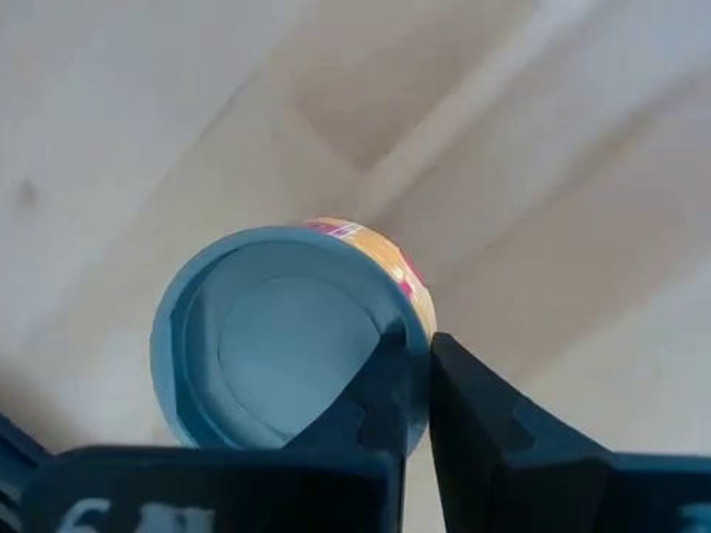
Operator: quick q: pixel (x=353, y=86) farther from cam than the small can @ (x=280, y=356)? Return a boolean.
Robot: true
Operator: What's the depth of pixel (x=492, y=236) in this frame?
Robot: about 15.5 cm
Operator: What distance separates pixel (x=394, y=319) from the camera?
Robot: about 10.6 cm
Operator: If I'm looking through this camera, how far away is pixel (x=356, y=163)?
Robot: about 15.3 cm
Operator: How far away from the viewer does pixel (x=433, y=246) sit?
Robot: about 15.9 cm
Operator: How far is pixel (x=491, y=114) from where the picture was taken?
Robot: about 14.3 cm
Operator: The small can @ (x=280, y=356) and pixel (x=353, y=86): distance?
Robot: about 8.3 cm
